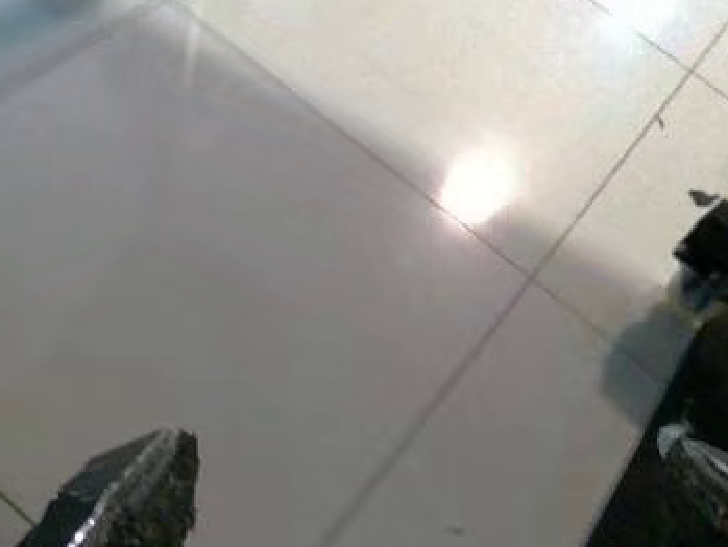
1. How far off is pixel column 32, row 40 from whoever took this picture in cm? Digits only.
96.3
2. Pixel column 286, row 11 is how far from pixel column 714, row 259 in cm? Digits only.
59.1
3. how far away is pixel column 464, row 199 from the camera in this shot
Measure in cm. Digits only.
98.0
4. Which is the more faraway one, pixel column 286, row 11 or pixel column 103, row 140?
pixel column 286, row 11
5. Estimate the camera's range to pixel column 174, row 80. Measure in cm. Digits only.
98.8
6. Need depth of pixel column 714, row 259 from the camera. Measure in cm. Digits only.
95.2
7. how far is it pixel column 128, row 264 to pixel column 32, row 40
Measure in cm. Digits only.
32.3
